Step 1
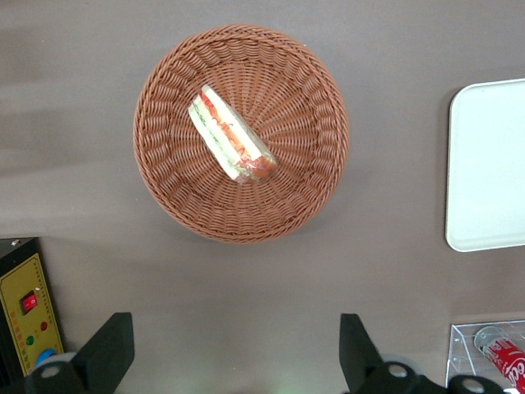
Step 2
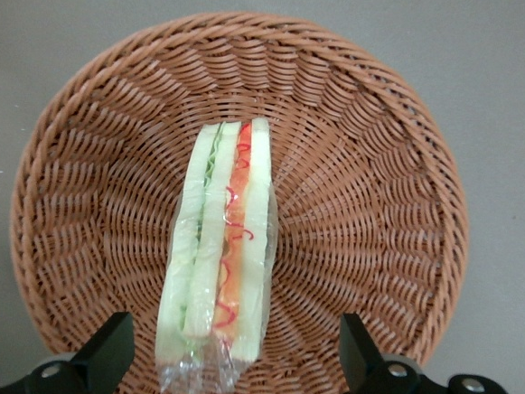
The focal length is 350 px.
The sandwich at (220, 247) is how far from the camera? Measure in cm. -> Depth: 17.6 cm.
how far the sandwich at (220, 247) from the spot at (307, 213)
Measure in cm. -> 10.2 cm
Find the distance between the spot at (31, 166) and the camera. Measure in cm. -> The camera is 21.8 cm from the spot at (31, 166).
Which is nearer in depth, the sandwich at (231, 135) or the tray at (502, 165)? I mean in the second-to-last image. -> I'd say the sandwich.
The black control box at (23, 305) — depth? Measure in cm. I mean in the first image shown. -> That's 51.7 cm.
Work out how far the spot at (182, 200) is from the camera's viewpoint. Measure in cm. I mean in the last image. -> 20.0 cm from the camera.
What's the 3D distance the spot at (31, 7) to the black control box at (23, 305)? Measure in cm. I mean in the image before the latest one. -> 42.2 cm
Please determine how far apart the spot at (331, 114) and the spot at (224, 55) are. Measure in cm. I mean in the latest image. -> Looks like 8.2 cm.
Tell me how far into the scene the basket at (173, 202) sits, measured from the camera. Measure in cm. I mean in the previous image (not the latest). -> 51.0 cm from the camera.
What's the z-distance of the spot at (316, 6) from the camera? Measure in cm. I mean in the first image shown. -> The depth is 48.8 cm.
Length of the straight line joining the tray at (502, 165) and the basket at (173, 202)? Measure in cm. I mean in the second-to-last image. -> Roughly 51.0 cm.
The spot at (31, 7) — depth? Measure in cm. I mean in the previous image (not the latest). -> Approximately 48.5 cm.
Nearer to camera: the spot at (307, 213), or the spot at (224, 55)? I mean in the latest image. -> It's the spot at (224, 55).
